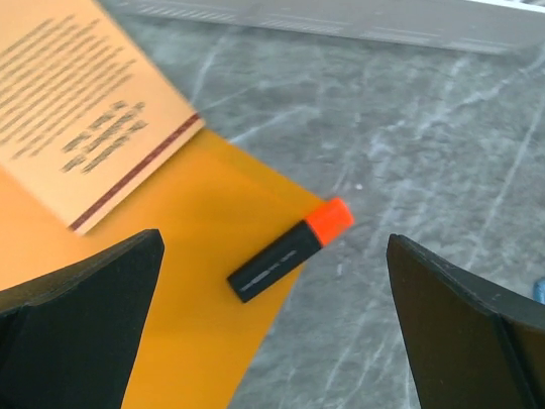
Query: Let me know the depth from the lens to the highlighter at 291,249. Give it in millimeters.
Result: 293 millimeters
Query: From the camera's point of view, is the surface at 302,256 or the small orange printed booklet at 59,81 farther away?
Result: The surface at 302,256
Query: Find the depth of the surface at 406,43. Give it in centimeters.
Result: 32.0 centimeters
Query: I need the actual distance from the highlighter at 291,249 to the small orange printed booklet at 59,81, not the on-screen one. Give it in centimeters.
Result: 18.5 centimeters
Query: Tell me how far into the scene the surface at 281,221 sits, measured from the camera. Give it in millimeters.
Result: 305 millimeters
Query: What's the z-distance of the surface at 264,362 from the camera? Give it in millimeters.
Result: 315 millimeters
